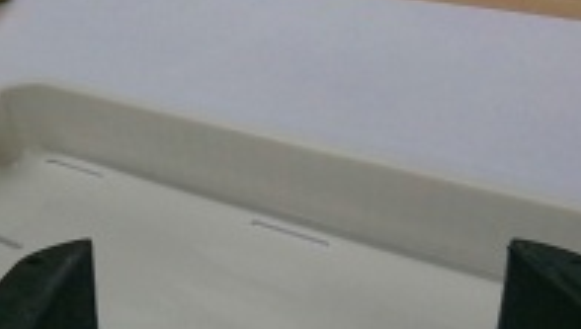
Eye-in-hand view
The distance between the lens and the spot at x=321, y=93 is 35 centimetres.
The distance between the lens and the spot at x=336, y=188 is 26 centimetres.
The distance between the lens and the spot at x=114, y=318 is 23 centimetres.
The distance between the lens and the spot at x=96, y=66 is 39 centimetres.
The distance between the lens and the spot at x=535, y=69 is 36 centimetres.
